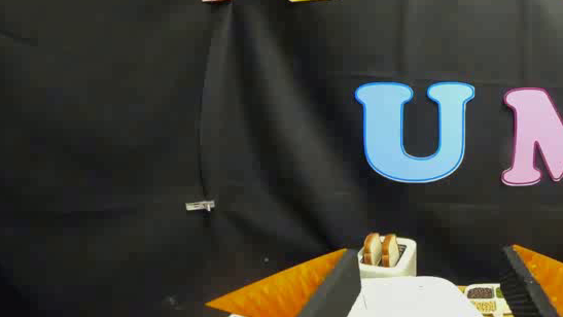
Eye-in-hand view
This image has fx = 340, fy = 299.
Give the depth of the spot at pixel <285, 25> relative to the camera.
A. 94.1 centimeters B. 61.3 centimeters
A
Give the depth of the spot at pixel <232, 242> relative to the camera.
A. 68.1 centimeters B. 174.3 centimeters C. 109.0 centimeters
C
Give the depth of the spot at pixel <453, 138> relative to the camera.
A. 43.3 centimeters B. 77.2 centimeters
B
